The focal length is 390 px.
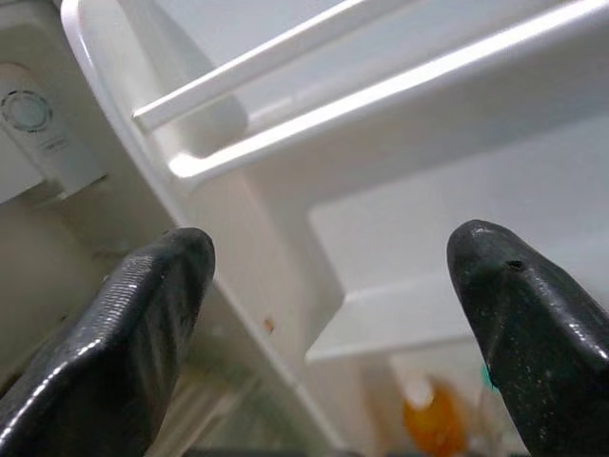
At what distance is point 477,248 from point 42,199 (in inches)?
19.14

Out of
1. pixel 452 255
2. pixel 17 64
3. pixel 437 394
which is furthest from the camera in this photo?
pixel 437 394

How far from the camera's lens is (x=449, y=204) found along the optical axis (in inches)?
12.86

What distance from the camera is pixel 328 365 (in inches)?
15.89

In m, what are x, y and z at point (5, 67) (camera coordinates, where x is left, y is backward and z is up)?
(0.286, -0.361, 0.153)

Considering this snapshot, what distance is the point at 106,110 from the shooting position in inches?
9.99

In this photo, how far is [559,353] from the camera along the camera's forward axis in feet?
0.20

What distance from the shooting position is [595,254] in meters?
0.31

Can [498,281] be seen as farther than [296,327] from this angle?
No

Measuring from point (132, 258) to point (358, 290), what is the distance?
1.129 ft

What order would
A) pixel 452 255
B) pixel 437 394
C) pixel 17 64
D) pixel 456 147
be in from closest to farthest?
pixel 452 255, pixel 456 147, pixel 17 64, pixel 437 394

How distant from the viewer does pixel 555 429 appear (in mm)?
63

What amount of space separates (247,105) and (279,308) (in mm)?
183

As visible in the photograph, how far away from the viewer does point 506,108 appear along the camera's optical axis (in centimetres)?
27.3

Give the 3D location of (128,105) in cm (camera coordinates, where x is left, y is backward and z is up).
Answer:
(12.0, -25.7, 8.3)

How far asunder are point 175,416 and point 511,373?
0.59 metres

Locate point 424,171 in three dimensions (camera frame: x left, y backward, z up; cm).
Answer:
(-9.7, -31.6, 4.6)

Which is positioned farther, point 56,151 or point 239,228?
point 56,151

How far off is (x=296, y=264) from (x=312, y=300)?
1.72 inches

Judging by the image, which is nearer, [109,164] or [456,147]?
[456,147]

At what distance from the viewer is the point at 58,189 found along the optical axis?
41.2cm

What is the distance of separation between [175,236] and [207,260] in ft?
0.04

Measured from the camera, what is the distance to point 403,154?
0.31m
